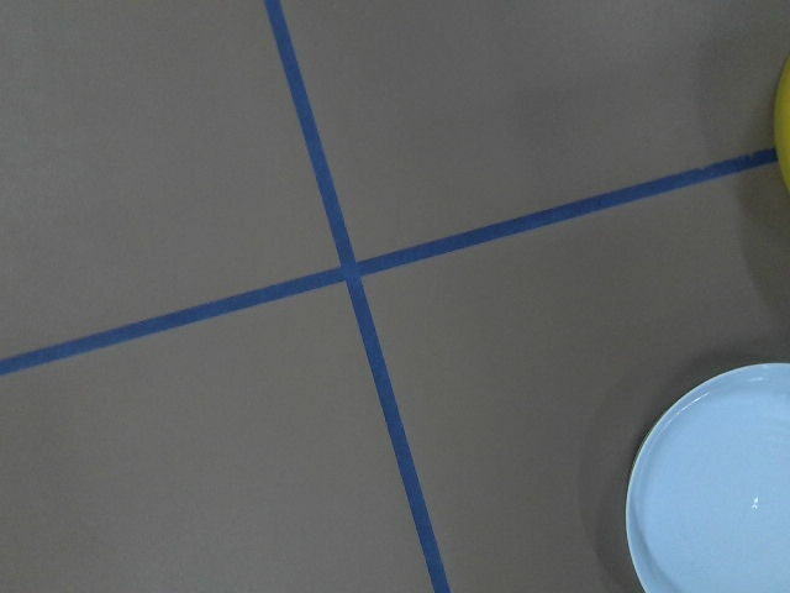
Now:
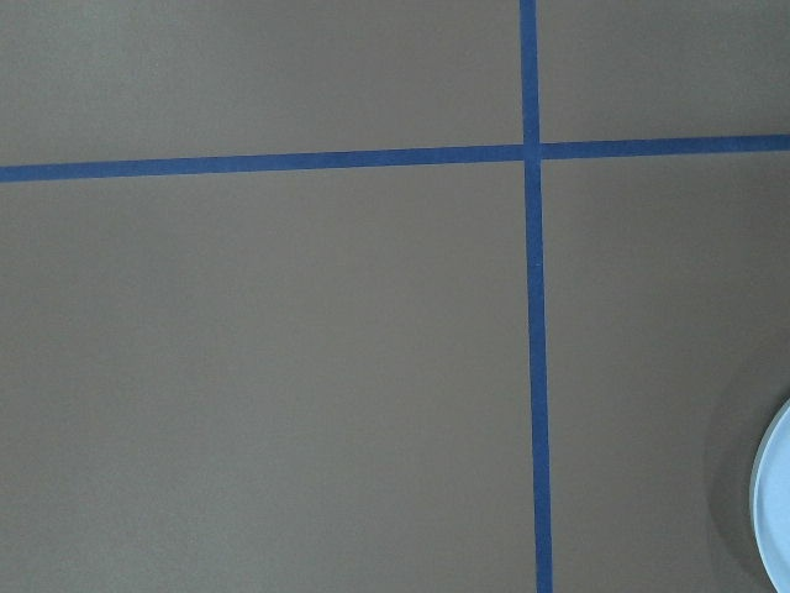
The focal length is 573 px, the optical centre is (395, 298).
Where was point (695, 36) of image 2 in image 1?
[621, 47]
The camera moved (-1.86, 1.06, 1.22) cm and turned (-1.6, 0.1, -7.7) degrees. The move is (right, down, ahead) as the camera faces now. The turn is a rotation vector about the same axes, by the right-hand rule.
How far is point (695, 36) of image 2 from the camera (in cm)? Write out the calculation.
Same point in image 1: (621, 47)
Lens distortion: small
Without the rotation = (621, 47) rotated by (1.6, -0.1, 7.7) degrees = (656, 61)
Parallax in x = 656 − 695 = -39 px
Pixels from centre = 656 − 395 = 261 px
Depth = (focal length × move right − pixels from centre × move ahead) / parallax = (573 × (-1.86) − 261 × 1.22) / (-39) = (-1065.78 − 318.42) / (-39) = -1384.2 / (-39) = 35.5 cm
